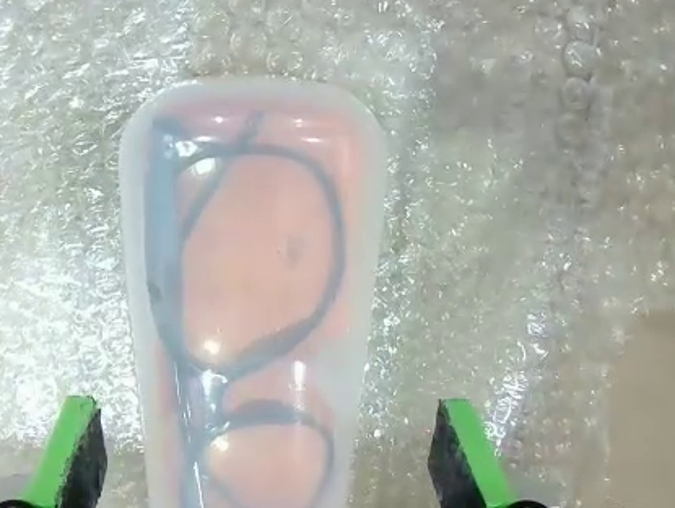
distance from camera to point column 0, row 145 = 5.4 in
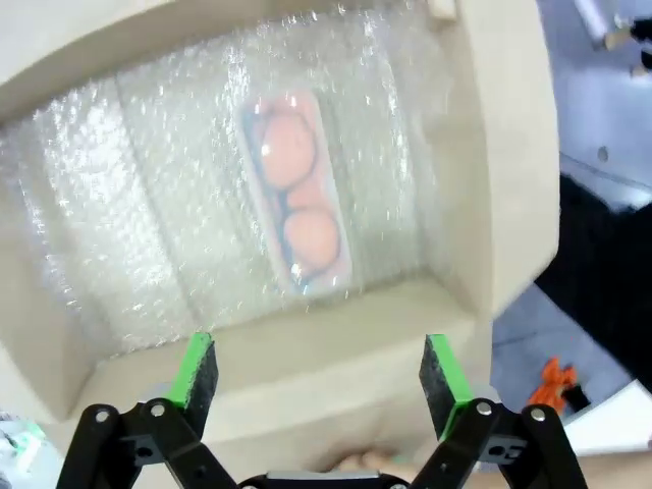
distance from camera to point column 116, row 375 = 11.2 in
